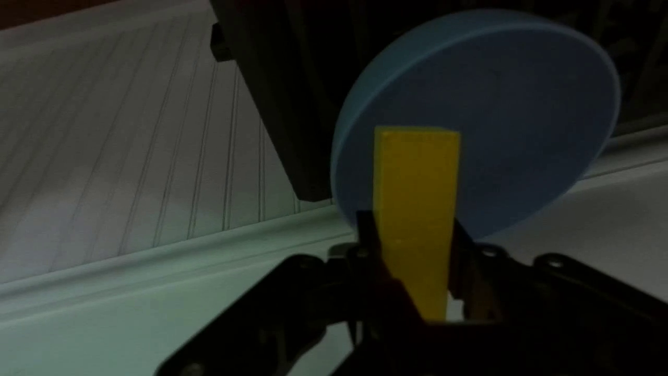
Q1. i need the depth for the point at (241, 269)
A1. 41.2 centimeters.

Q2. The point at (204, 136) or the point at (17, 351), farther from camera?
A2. The point at (204, 136).

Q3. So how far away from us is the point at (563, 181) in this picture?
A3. 25.8 centimeters.

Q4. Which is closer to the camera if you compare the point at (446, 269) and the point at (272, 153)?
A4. The point at (446, 269).

